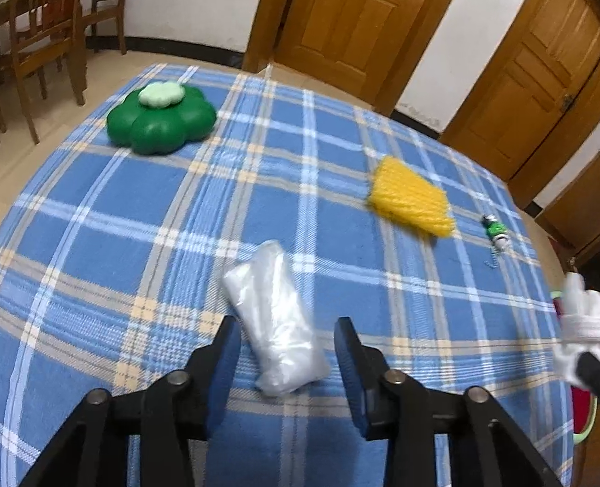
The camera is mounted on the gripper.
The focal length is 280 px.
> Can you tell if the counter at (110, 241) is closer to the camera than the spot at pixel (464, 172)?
Yes.
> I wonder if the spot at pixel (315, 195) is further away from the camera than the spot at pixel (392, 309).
Yes.
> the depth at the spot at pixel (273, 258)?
5.4 inches.
